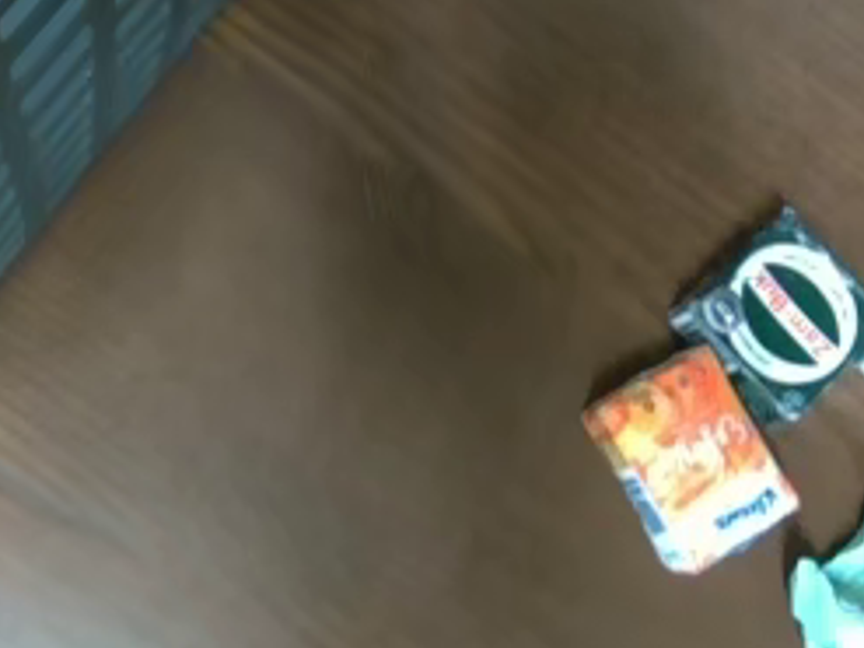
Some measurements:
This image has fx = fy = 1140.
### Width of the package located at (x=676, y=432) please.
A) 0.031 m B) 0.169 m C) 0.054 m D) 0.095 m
C

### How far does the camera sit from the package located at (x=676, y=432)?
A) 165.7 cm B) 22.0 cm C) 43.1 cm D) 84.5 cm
C

